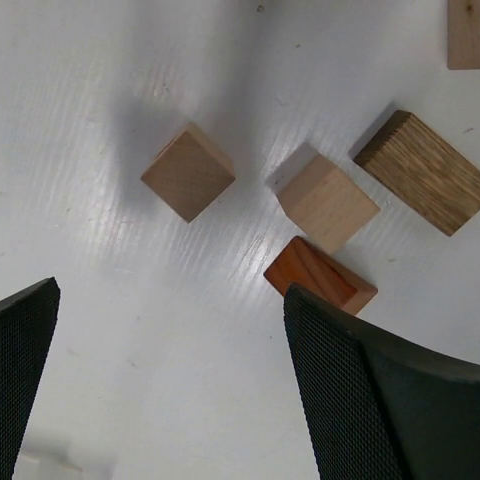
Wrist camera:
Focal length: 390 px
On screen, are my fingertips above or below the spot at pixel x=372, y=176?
Below
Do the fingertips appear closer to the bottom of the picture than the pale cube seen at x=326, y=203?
Yes
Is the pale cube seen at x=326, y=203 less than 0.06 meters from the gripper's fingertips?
No
